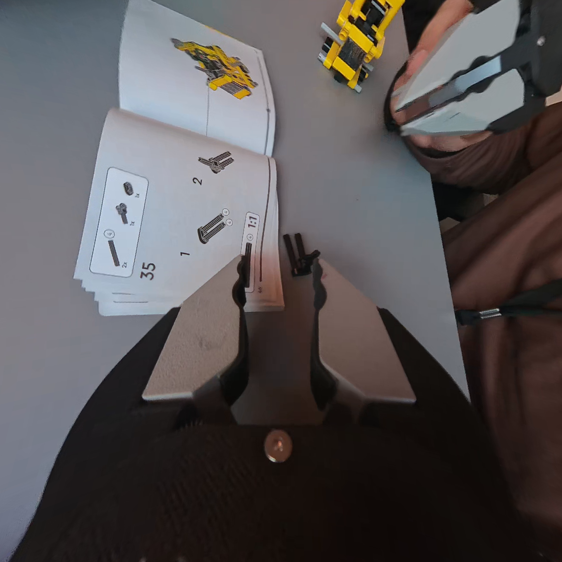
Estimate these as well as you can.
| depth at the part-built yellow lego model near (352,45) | 0.227 metres |
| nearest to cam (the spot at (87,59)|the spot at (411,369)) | the spot at (411,369) |
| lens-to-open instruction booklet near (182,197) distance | 0.130 metres |
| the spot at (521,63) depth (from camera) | 0.160 metres |
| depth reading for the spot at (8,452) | 0.094 metres |
